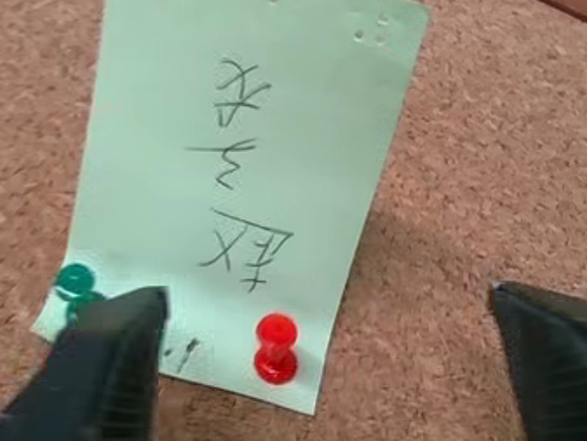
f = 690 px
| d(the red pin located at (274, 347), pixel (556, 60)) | 12 centimeters |
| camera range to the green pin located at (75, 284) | 11 centimeters |
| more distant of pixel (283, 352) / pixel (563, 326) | Pixel (283, 352) |
